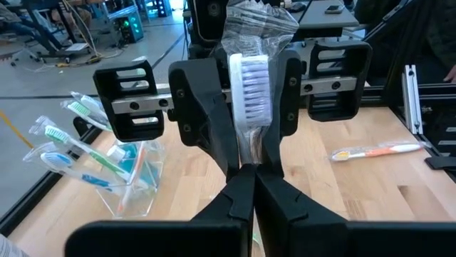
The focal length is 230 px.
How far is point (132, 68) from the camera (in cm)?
14.7
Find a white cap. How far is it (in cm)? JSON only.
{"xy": [116, 153], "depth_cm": 37.7}
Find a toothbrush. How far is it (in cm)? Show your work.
Location: (344, 155)
Edge pixels: (331, 157), (424, 145)
Size in the image = sqrt((424 - 331)**2 + (157 - 145)**2) = 94 px
True size ~ 18.2 cm
Distance = focal length * true size / size in the image = 230 * 18.2 / 94 = 44.5 cm
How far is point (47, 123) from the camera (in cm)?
30.7
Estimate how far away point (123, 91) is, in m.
0.164
